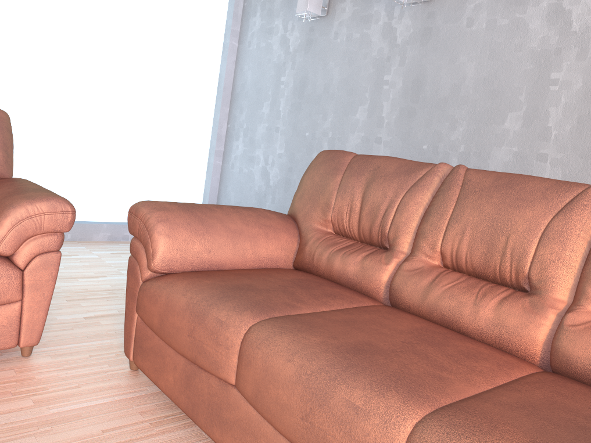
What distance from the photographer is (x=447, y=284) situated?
1638 mm

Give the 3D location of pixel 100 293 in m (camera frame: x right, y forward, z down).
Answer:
(-1.07, 2.82, 0.39)

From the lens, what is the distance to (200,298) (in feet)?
5.24

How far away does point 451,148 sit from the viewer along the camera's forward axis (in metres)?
2.91

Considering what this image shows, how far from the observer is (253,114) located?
4331mm

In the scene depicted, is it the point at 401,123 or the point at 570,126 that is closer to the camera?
the point at 570,126

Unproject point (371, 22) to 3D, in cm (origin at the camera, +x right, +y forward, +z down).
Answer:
(50, 338, -131)

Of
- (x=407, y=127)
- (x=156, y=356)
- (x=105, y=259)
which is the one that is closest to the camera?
(x=156, y=356)

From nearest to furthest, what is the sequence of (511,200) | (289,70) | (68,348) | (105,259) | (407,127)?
(511,200)
(68,348)
(407,127)
(105,259)
(289,70)

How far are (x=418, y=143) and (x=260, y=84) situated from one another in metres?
1.71

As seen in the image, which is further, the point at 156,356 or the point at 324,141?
the point at 324,141

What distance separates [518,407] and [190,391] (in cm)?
95

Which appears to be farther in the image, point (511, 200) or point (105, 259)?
point (105, 259)

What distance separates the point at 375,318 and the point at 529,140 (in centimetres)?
154

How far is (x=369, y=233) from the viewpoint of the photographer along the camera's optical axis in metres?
2.01

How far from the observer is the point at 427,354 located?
1326 mm

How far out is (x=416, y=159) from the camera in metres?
3.09

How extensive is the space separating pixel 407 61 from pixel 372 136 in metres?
0.51

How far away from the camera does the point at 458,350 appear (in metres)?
1.39

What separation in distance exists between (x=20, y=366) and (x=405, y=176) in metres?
1.59

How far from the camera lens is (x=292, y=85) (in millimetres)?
3966

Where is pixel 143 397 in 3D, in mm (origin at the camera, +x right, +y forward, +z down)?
(-529, 1796, 614)

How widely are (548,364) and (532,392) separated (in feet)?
0.93
